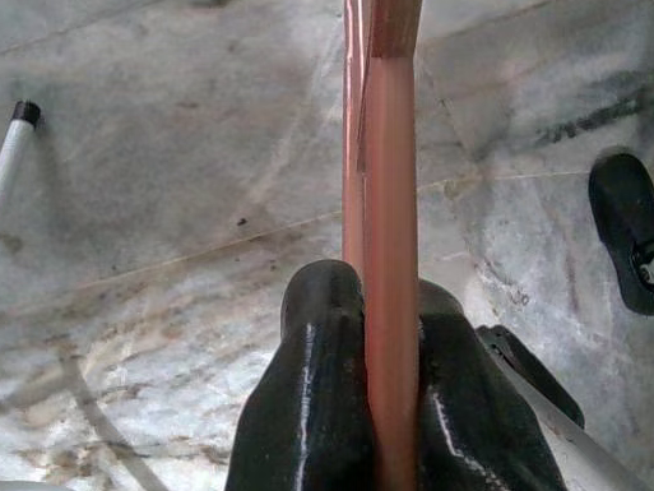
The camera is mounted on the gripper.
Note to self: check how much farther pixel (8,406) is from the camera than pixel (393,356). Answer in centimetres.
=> 61 cm
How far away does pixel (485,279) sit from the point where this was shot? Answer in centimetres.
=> 62 cm
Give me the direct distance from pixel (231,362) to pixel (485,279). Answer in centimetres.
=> 33 cm
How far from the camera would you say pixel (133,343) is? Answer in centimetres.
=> 65 cm
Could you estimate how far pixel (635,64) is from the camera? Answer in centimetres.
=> 61 cm
